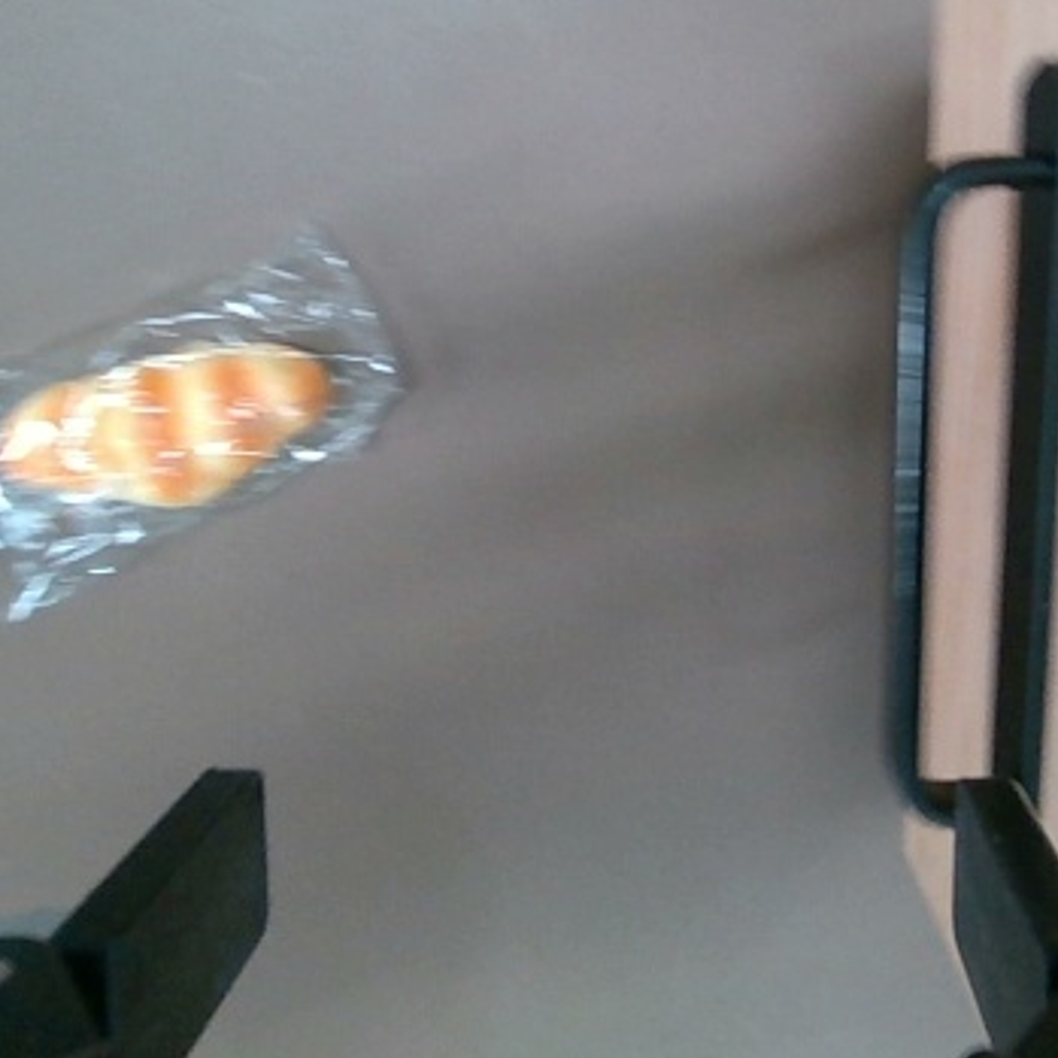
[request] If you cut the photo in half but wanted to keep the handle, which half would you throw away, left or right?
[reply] left
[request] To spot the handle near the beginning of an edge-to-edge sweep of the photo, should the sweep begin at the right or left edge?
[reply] right
